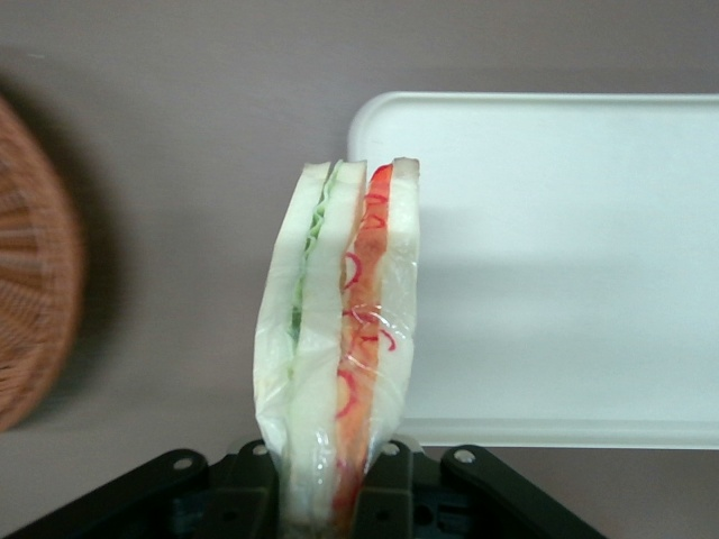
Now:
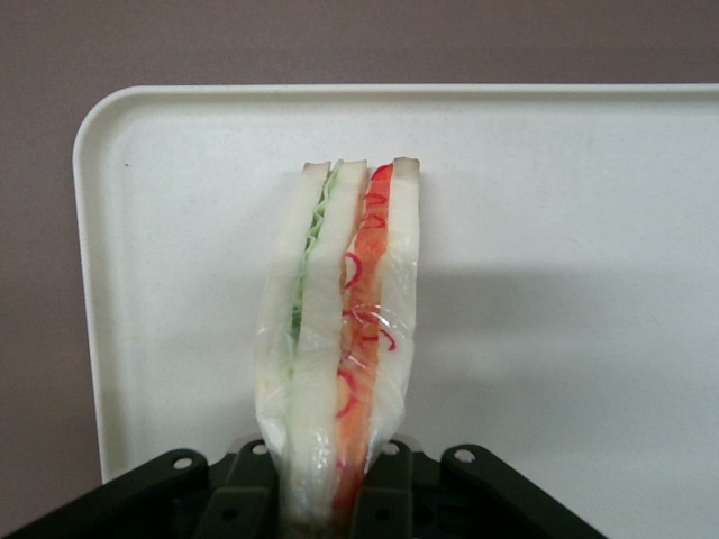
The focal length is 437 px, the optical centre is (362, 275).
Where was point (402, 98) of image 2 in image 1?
[563, 102]
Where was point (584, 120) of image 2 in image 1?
[681, 117]
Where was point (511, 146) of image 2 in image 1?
[630, 134]
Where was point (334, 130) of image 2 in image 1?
[516, 122]
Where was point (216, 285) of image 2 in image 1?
[430, 223]
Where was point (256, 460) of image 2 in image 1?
on the gripper
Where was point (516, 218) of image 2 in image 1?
[629, 182]
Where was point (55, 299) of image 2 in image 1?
hidden
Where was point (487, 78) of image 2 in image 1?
[618, 89]
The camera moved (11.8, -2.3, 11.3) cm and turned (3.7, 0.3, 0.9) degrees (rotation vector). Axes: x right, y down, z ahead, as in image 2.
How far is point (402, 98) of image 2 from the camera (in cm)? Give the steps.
Match in image 1: (563, 102)
Lens distortion: small
With the camera's turn undone = (563, 102) rotated by (-3.7, -0.3, -0.9) degrees = (553, 131)
Disparity in x = 553 − 402 = 151 px
Pixels from centre = 553 − 362 = 191 px
Depth = (focal length × move right − pixels from centre × move ahead) / disparity = (437 × 11.8 − 191 × 11.3) / 151 = (5156.6 − 2158.3) / 151 = 2998.3 / 151 = 19.9 cm
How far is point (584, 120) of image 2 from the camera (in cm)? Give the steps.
Match in image 1: (681, 117)
Lens distortion: small
With the camera's turn undone = (681, 117) rotated by (-3.7, -0.3, -0.9) degrees = (669, 144)
Disparity in x = 669 − 584 = 85 px
Pixels from centre = 669 − 362 = 307 px
Depth = (focal length × move right − pixels from centre × move ahead) / disparity = (437 × 11.8 − 307 × 11.3) / 85 = (5156.6 − 3469.1) / 85 = 1687.5 / 85 = 19.9 cm
